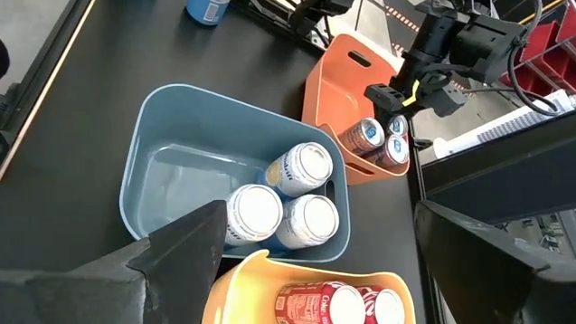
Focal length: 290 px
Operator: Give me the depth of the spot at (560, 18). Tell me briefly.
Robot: I'd estimate 3198 mm.
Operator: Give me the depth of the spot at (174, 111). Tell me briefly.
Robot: I'd estimate 363 mm.
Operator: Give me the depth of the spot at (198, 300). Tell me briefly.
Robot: I'd estimate 83 mm.
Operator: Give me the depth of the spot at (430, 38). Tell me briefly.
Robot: I'd estimate 423 mm.
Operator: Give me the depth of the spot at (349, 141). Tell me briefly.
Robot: I'd estimate 479 mm.
